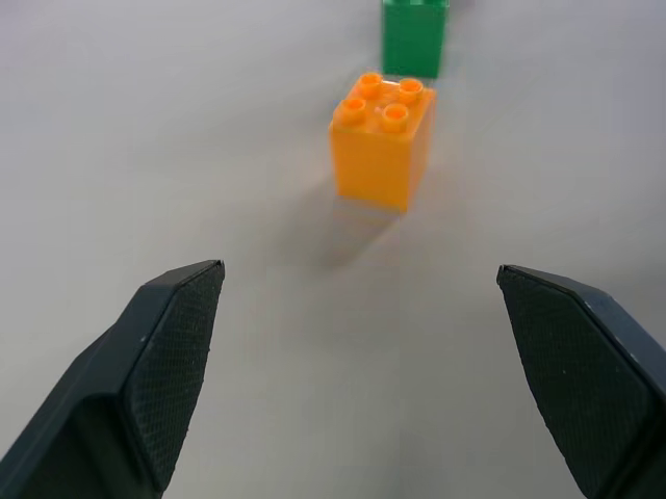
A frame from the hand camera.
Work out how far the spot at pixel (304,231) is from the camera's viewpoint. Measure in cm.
17.1 cm.

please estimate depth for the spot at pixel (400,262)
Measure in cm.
15.8 cm.

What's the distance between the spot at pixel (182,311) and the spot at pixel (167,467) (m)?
0.026 m.

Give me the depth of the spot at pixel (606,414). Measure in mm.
65 mm.

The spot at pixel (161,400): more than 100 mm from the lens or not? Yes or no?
No.

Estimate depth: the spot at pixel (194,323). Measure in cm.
7.9 cm.

